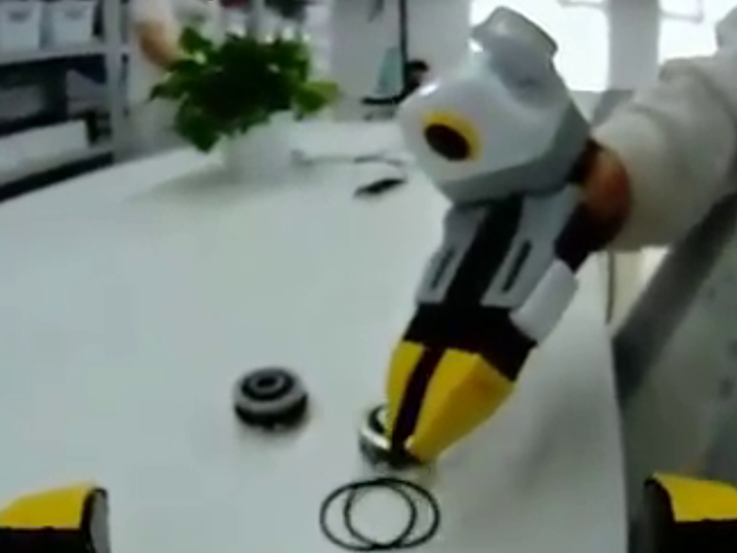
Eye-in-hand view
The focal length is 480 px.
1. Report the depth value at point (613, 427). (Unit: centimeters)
Approx. 24.9 centimeters
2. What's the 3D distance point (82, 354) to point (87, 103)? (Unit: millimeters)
Approx. 2923 millimeters
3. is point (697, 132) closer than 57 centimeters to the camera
Yes
